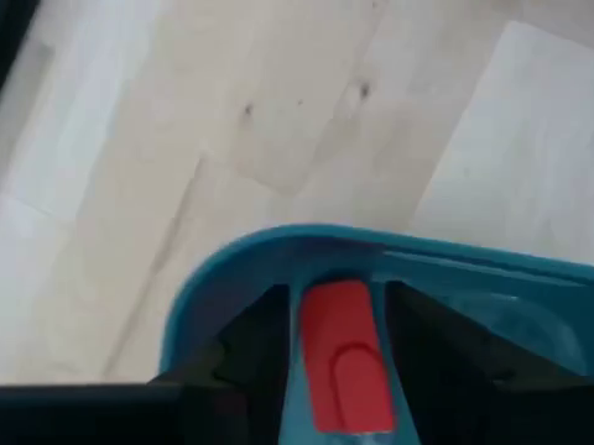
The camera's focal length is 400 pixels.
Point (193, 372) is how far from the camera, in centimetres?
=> About 6.1 centimetres
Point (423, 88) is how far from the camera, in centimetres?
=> About 16.3 centimetres
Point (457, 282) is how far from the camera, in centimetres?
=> About 14.0 centimetres
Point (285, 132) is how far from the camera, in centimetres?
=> About 17.2 centimetres
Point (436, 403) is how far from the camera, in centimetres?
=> About 7.5 centimetres
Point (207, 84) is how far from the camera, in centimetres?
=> About 18.0 centimetres
